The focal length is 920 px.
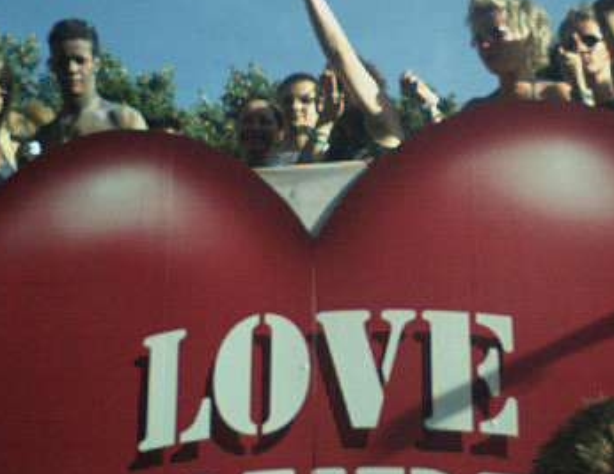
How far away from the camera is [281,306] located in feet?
9.95

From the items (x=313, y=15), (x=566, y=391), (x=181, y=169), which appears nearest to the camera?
(x=566, y=391)

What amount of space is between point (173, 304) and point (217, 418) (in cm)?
40

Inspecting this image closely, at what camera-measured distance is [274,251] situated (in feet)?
10.2

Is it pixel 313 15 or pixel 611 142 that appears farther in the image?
pixel 313 15

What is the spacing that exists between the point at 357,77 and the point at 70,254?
135 cm

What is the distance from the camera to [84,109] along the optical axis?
405 cm

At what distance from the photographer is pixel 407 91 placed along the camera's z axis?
4.75 metres

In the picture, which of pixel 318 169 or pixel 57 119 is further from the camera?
pixel 57 119

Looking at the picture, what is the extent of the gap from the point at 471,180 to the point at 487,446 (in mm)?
846

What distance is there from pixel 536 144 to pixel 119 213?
1441mm

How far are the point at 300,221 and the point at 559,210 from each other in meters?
0.87

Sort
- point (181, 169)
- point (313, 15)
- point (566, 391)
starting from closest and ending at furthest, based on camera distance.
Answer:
point (566, 391)
point (181, 169)
point (313, 15)

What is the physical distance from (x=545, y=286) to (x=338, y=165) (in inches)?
32.7

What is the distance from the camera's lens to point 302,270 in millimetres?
3067

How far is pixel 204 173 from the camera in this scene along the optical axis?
3249 millimetres

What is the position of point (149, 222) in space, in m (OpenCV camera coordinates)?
(-0.53, -0.05, 3.21)

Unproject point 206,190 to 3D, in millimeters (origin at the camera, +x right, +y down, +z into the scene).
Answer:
(-344, -161, 3225)

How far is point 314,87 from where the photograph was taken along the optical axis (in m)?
4.69

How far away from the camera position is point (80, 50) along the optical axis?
4.20 m

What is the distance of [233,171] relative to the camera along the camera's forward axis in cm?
325

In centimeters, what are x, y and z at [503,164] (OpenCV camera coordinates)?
(65, -24, 300)
